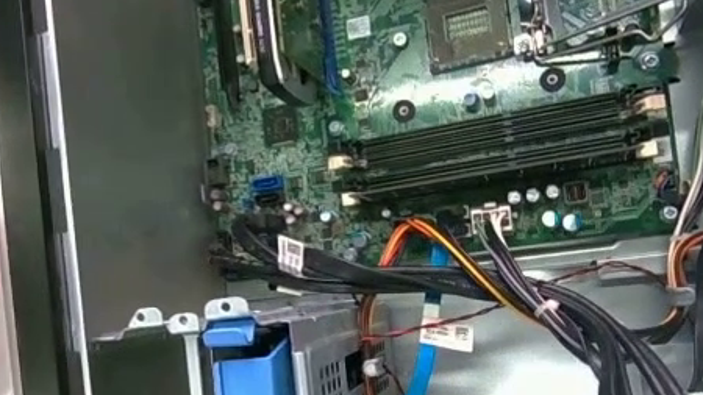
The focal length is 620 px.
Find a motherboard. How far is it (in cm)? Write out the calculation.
Position in the image: (460, 63)
Edge pixels: (205, 81), (670, 81)
Size in pixels = 670 - 205 = 465 px
Physical size ≈ 25.0 cm
Depth = focal length · physical size / size in pixels = 620 · 25.0 / 465 = 33.3 cm
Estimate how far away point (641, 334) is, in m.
0.26
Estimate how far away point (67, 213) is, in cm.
23.1
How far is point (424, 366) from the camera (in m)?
0.28
